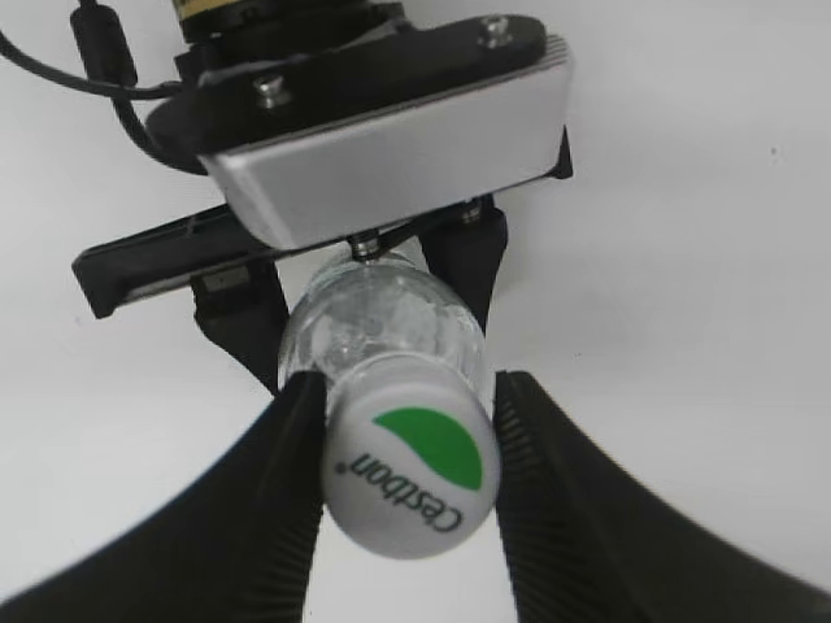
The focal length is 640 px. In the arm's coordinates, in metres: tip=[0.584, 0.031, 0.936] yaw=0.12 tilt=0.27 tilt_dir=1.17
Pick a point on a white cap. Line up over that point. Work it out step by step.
White cap: at (412, 474)
Where the gripper would land: (412, 421)
Gap right in the image ≈ -0.001 m
Gap up in the image ≈ -0.004 m
Image right, in the arm's axes = (cos(yaw), sin(yaw)) = (cos(0.12), sin(0.12)) = (0.993, 0.120)
Image up, in the arm's axes = (-sin(yaw), cos(yaw)) = (-0.120, 0.993)
Move = gap right × image right + gap up × image up = -0.001 × (0.993, 0.120) + (-0.004) × (-0.120, 0.993) = (-0.001, -0.004) m
New position = tip + move = (0.584, 0.031) + (-0.001, -0.004) = (0.583, 0.027) m
Distance to move = √((-0.001)² + (-0.004)²) = 0.004 m
Lined up before the move (within 0.02 m)? 0.004 < 0.02, so yes
